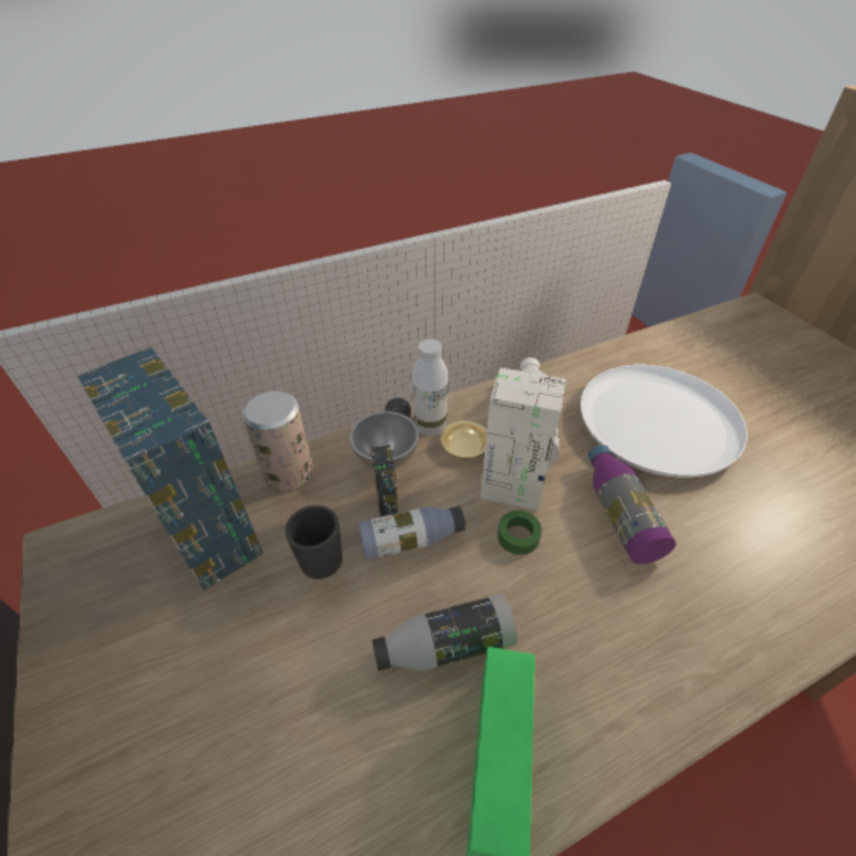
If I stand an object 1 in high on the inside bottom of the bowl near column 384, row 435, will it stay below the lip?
Yes

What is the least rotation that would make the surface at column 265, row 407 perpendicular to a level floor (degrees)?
90 degrees

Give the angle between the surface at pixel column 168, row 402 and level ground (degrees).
0 degrees

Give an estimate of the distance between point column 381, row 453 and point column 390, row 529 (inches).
3 in

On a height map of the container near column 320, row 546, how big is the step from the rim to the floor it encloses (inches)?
3 in

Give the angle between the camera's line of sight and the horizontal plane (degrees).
45 degrees

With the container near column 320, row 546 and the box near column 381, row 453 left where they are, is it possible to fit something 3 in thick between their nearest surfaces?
No

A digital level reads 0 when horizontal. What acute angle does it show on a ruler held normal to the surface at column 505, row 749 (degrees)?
90 degrees

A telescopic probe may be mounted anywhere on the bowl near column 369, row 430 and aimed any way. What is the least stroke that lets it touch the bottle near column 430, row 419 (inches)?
1 in

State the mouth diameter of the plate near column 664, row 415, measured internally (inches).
9 in

